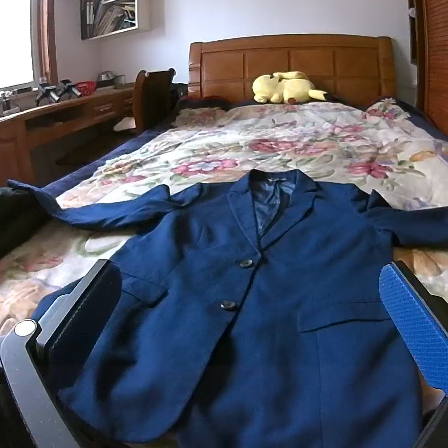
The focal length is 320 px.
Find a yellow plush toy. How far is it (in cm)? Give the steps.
Location: (284, 86)
Endpoints: (252, 89), (313, 86)
Span in pixels = sqrt((313 - 252)**2 + (89 - 86)**2) = 61 px
Physical span ~ 38.2 cm
Distance = focal length * physical span / span in pixels = 320 * 38.2 / 61 = 200.4 cm
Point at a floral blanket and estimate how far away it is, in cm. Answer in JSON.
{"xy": [218, 140], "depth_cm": 139.4}
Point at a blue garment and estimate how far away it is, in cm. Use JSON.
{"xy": [240, 328], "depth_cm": 29.9}
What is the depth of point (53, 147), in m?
1.501
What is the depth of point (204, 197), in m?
0.666
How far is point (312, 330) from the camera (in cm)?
28.7
